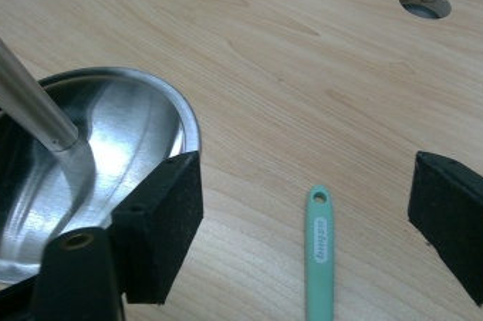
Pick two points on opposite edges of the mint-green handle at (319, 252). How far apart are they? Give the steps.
Actual size ~ 1.4 cm
Opposite edges: (306, 252), (333, 252)
Size in pixels = 333 - 306 = 27 px
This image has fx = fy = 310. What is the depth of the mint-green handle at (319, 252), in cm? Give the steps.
Depth = focal length * actual size / size in pixels = 310 * 1.4 / 27 = 16.1 cm
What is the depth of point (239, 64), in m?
0.24
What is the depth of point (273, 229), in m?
0.17
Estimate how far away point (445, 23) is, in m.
0.28
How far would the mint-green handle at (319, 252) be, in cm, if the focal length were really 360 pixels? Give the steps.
Depth = focal length * actual size / size in pixels = 360 * 1.4 / 27 = 18.7 cm
